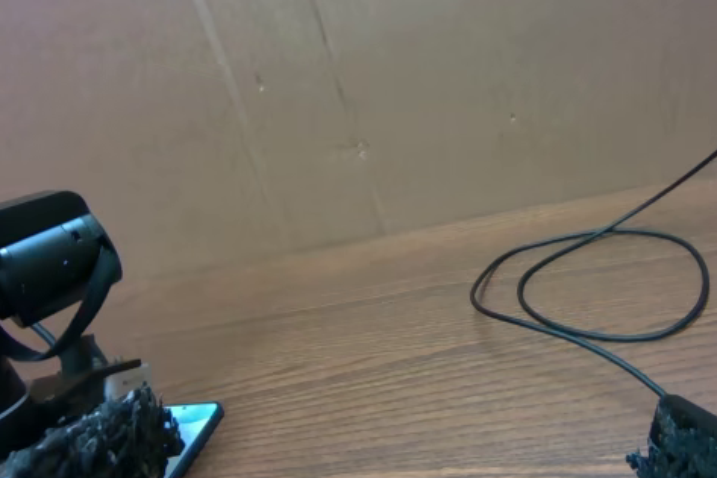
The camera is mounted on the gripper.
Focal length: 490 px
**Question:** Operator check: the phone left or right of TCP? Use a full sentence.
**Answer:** Relative to the gripper, the phone is on the left.

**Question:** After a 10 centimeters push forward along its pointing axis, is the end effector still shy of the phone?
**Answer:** yes

